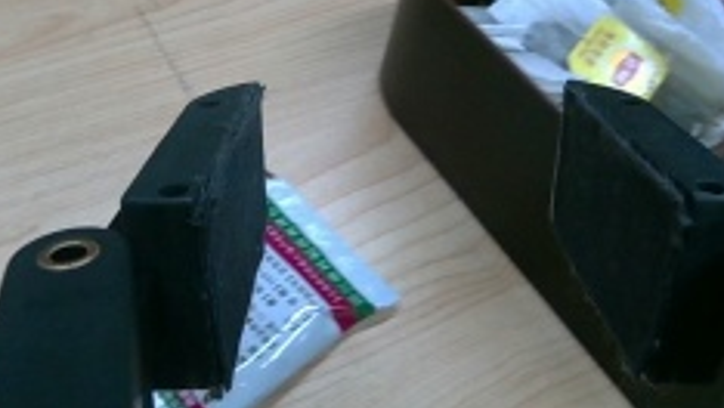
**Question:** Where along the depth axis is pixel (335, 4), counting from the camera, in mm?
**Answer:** Pixel (335, 4) sits about 300 mm away.

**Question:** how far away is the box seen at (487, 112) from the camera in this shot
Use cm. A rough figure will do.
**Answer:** Its depth is about 21 cm.

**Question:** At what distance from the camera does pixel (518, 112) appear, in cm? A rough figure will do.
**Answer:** Approximately 20 cm.

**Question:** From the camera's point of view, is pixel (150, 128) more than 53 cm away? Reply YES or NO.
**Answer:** NO

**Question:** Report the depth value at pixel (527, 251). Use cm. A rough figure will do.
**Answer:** Roughly 22 cm from the viewpoint.

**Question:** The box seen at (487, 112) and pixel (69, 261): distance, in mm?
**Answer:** My estimate is 158 mm.

